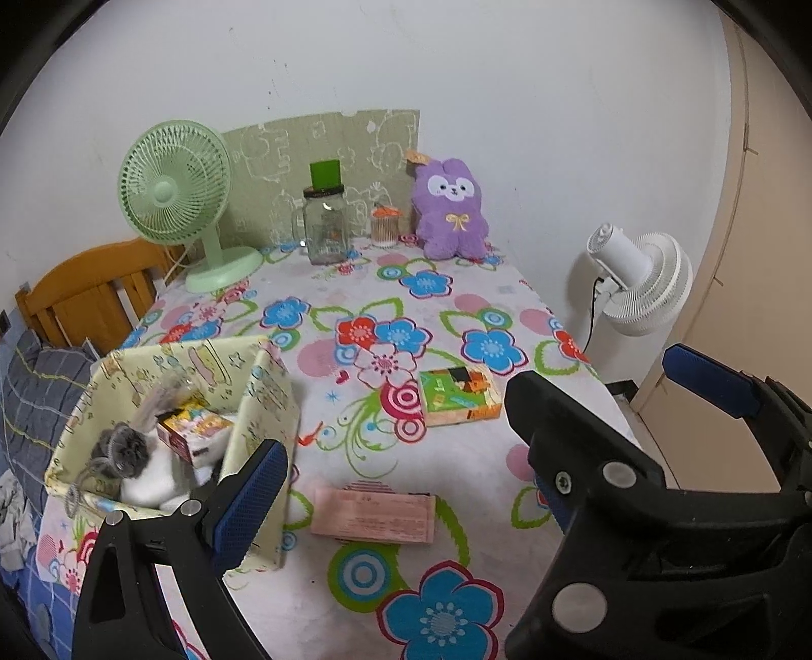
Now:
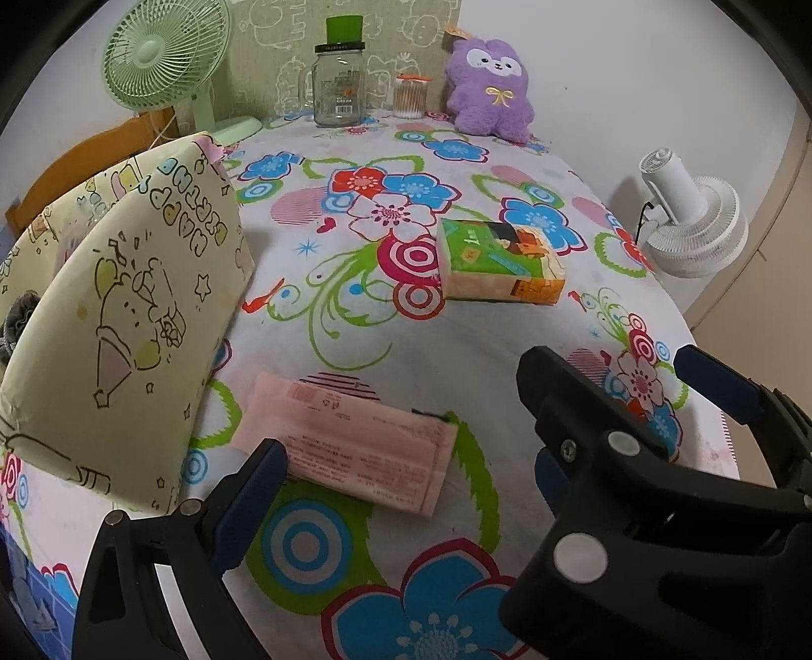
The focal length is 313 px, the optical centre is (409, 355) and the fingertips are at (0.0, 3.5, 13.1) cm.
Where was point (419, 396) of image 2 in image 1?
[416, 487]
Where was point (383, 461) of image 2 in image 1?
[402, 520]
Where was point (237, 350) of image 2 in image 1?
[302, 471]
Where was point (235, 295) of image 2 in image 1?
[293, 435]
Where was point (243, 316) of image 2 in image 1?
[301, 448]
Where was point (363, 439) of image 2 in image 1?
[388, 512]
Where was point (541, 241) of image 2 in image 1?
[486, 376]
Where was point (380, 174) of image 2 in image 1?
[372, 323]
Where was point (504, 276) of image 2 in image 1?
[461, 410]
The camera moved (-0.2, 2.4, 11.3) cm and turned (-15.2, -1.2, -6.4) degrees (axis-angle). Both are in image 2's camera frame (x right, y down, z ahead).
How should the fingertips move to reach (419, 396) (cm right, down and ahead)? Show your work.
Match in image 1: (416, 487)
Lens distortion: small
With the camera's turn undone = (416, 487) rotated by (15.2, 1.2, 6.4) degrees = (413, 398)
Disparity in x = 413 − 419 = -6 px, too small to triangulate
Estimated depth ≈ 14.0 cm
Right of the camera = (x − centre x) × depth ÷ focal length = (419 − 409) × 14.0 ÷ 313 = 0.4 cm
Down from the camera = (y − centre y) × depth ÷ focal length = (396 − 355) × 14.0 ÷ 313 = 1.8 cm
Offset = (right, down, depth) − fingertips = (0.4, 1.8, 14.0) − (0.0, 3.5, 13.1) = (0.4, -1.7, 0.9) cm
Would the fingertips close on that exact spot? maybe
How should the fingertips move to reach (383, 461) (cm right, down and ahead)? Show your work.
Match in image 1: (402, 520)
Lens distortion: too large to triangulate
Estimated depth ≈ 11.6 cm
Right of the camera ≈ -1.0 cm
Down from the camera ≈ 4.1 cm
Offset = (right, down, depth) − fingertips = (-1.0, 4.1, 11.6) − (0.0, 3.5, 13.1) = (-1.0, 0.6, -1.5) cm
Would the fingertips close on that exact spot? yes
